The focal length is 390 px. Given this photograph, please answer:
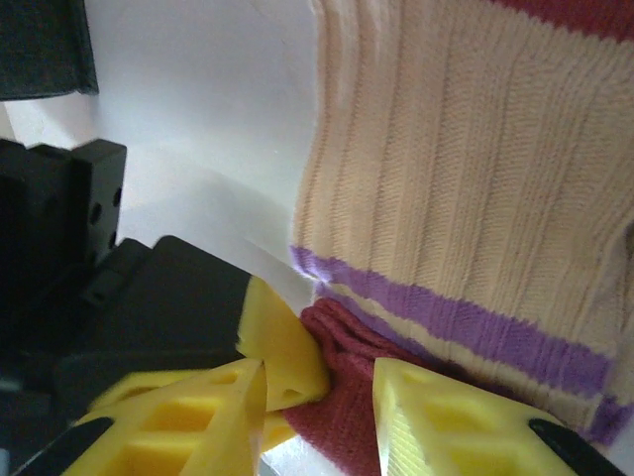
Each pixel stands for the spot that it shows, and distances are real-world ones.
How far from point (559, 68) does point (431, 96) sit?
25 mm

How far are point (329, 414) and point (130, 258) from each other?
0.244 ft

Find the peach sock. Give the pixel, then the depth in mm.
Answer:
(465,188), 84 mm

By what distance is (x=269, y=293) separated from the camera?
11.8 cm

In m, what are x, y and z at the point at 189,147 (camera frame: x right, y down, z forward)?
(-0.059, -0.043, 0.183)

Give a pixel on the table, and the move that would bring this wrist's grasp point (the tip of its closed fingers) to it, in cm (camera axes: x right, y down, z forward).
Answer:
(198,119), offset (-5.2, -8.5, 7.5)

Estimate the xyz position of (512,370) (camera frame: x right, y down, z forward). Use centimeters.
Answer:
(4.3, 2.9, 8.5)

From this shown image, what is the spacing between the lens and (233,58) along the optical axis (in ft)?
0.452

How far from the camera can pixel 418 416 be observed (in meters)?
0.065

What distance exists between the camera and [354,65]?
0.330ft

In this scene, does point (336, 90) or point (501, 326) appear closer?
point (501, 326)

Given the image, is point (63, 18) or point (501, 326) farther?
point (63, 18)

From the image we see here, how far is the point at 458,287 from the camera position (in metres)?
0.089

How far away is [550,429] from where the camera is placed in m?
0.061

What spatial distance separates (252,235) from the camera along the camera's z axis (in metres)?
0.168

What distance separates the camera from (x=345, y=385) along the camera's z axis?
0.364 feet

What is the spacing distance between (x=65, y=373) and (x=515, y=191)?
0.318ft

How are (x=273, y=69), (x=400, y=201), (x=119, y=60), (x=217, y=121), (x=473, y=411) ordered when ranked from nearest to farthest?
(x=473, y=411) → (x=400, y=201) → (x=273, y=69) → (x=217, y=121) → (x=119, y=60)

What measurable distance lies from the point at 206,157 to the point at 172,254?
0.071 meters
